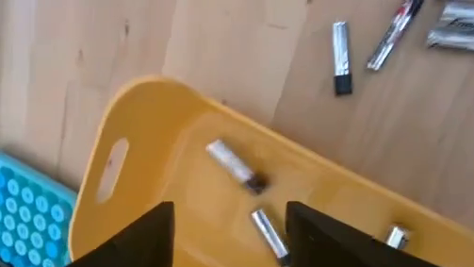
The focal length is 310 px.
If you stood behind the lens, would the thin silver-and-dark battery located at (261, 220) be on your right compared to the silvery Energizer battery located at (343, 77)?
no
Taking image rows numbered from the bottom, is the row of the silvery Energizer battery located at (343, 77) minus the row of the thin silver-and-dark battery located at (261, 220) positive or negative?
positive
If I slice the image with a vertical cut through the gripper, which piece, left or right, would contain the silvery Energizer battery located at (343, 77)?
right
